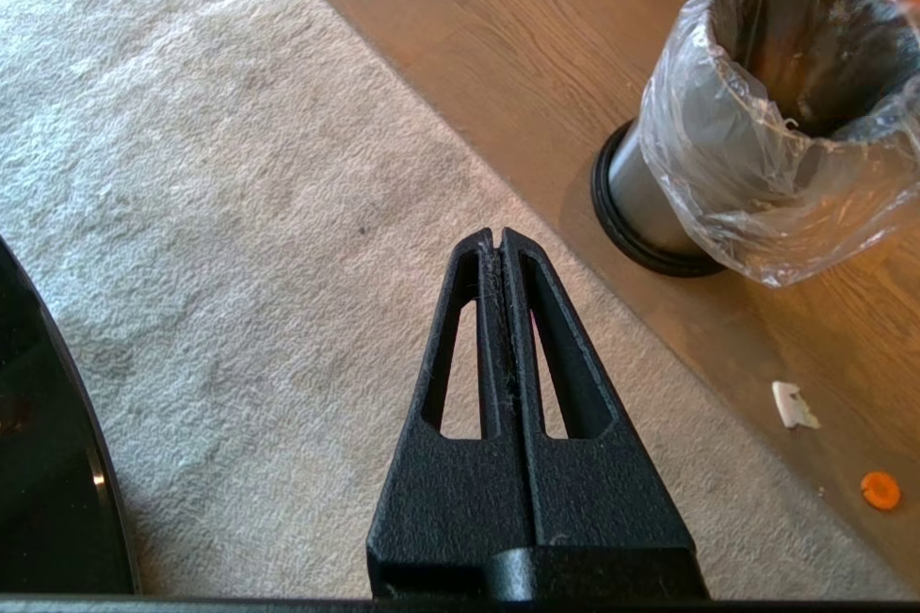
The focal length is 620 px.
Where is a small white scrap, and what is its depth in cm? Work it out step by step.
Pixel: (797, 416)
Opposite edges: (776, 381), (802, 425)
Apparent size = √((802 - 776)² + (425 - 381)²) = 51 px
Actual size ≈ 6.0 cm
Depth = focal length · actual size / apparent size = 620 · 6.0 / 51 = 72.9 cm
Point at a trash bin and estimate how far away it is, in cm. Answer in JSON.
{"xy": [759, 138], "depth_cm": 50.3}
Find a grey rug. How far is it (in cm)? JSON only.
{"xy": [232, 195], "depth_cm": 80.2}
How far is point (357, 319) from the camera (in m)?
0.757
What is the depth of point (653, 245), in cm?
77.7
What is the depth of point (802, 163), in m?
0.505
